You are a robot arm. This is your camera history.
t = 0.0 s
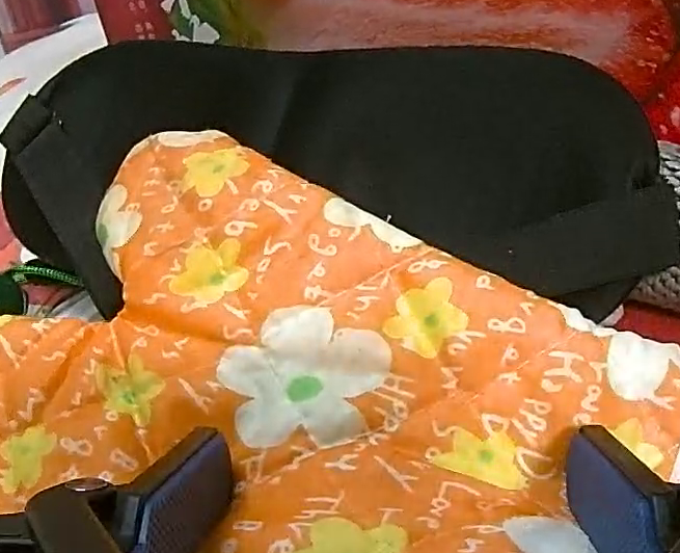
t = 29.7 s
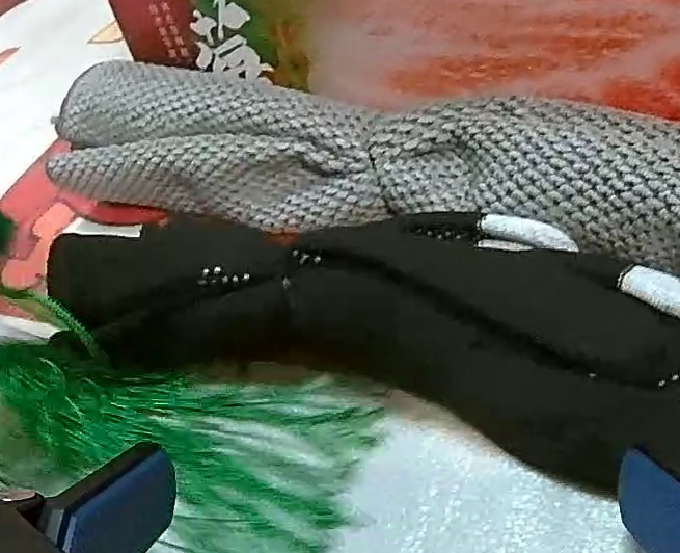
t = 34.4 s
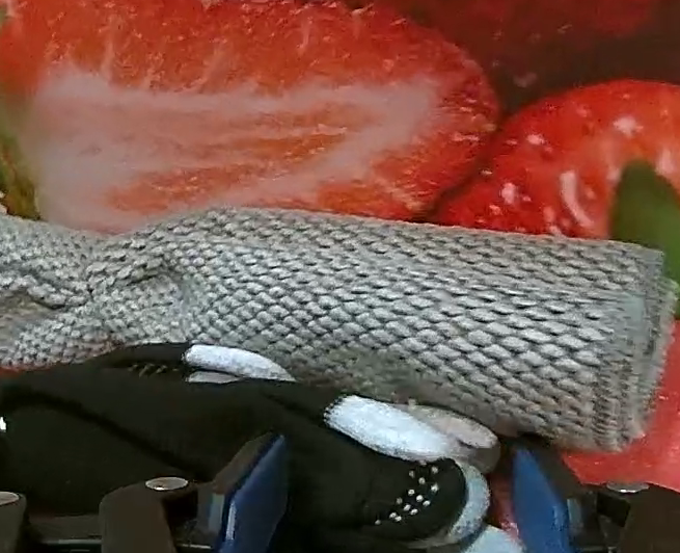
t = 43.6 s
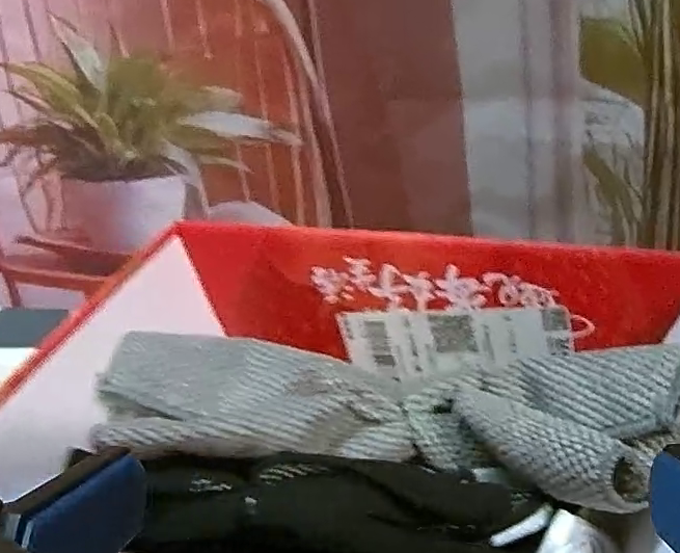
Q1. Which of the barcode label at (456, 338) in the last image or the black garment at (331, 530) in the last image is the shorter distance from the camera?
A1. The black garment.

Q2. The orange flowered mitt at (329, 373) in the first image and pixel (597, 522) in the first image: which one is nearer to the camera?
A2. I'd say pixel (597, 522) in the first image.

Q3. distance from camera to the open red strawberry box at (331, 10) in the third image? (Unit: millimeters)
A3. Maybe 162 mm.

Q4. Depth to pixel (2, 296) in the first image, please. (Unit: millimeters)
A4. 251 mm or so.

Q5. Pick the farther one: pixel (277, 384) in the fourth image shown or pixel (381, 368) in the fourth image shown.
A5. Pixel (381, 368) in the fourth image shown.

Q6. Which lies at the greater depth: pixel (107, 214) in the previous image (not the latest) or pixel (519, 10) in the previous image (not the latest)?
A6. Pixel (107, 214) in the previous image (not the latest), it's more distant.

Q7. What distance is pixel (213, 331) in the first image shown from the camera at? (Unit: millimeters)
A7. 181 mm.

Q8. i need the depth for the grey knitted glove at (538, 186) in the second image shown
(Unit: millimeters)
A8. Maybe 196 mm.

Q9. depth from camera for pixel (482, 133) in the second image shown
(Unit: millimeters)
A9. Close to 214 mm.

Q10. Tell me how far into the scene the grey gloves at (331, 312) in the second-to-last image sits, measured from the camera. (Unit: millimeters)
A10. It's about 169 mm away.

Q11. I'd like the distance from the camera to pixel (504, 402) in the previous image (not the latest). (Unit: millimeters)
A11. Around 154 mm.

